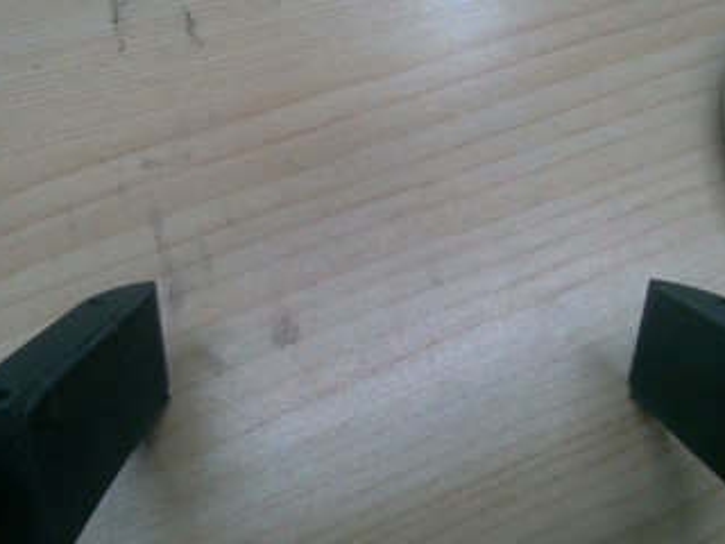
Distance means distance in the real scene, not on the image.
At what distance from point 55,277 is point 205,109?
2.24 inches

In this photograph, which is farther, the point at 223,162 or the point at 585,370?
the point at 223,162

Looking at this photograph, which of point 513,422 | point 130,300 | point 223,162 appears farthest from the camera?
point 223,162

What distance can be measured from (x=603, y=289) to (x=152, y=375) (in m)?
0.10

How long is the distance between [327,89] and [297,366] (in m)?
0.08

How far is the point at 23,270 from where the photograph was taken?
10.9cm

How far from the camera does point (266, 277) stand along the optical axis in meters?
0.11

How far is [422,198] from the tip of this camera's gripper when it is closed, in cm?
2.8

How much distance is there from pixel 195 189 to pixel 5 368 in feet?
0.22

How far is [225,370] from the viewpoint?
3.98 inches

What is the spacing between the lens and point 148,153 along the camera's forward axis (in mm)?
124

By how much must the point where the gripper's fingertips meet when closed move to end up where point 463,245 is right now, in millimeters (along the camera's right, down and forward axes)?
(18, -14, 1)

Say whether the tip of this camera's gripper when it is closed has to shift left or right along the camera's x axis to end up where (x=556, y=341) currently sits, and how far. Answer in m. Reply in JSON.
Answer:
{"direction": "right", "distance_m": 0.036}

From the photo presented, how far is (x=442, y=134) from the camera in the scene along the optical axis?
0.13 metres

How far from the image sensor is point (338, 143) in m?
0.13

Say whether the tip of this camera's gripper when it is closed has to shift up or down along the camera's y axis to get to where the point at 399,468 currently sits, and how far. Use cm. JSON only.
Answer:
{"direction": "down", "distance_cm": 3.0}

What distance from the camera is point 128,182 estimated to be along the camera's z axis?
0.12m

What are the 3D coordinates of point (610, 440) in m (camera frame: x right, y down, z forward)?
(0.048, 0.033, 0.097)

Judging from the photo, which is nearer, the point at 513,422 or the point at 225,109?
the point at 513,422

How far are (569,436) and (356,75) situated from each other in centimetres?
10.5

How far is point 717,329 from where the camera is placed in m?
0.07

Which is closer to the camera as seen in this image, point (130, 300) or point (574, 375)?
point (130, 300)

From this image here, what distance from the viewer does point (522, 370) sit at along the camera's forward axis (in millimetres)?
103

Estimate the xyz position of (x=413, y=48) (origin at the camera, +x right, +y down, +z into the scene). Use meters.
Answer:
(0.015, -0.065, 0.143)

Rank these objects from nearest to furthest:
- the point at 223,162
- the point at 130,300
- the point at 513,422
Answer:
the point at 130,300
the point at 513,422
the point at 223,162

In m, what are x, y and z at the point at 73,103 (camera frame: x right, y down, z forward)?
(-0.079, -0.046, 0.130)

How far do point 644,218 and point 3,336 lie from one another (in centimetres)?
14.8
